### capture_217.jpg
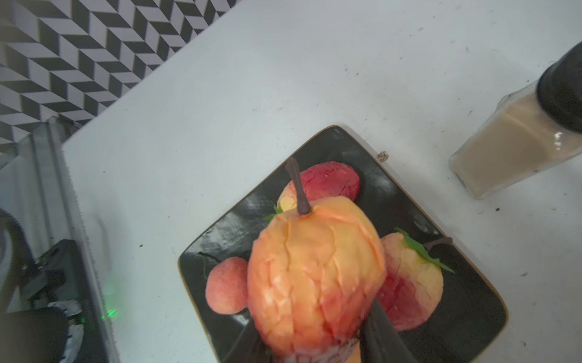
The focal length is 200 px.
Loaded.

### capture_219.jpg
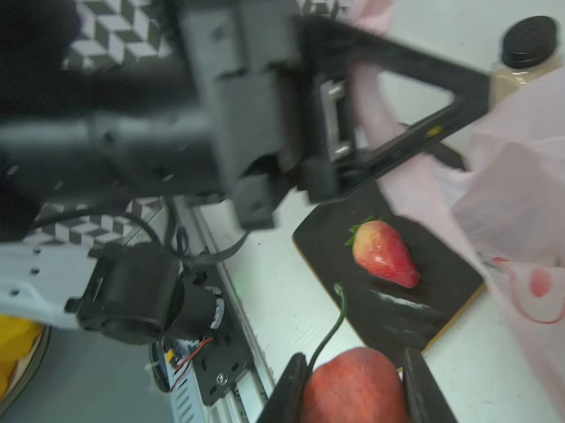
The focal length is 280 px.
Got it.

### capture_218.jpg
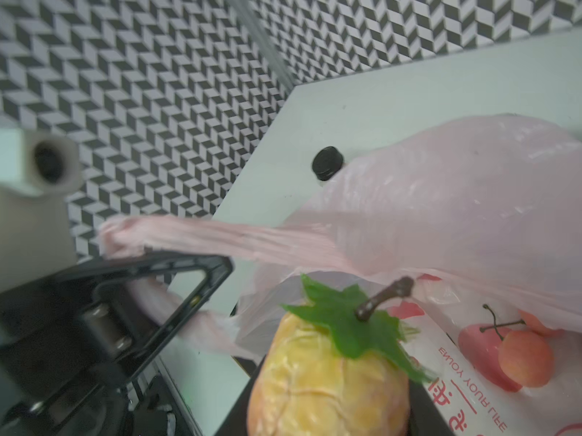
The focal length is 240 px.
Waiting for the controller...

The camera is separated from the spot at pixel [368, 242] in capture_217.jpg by 0.069 m.
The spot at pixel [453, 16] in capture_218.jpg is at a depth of 0.383 m.
